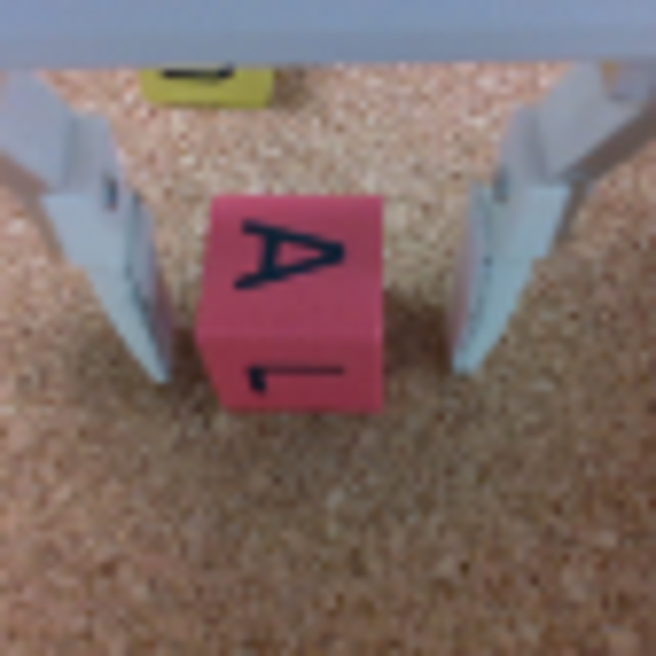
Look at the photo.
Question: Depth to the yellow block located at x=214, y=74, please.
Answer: 8.7 inches.

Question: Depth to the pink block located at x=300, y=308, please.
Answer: 6.3 inches.

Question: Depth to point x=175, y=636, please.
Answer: 6.2 inches.

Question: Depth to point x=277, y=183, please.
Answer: 8.5 inches.

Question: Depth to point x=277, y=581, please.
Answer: 6.4 inches.

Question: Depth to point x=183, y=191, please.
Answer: 8.5 inches.

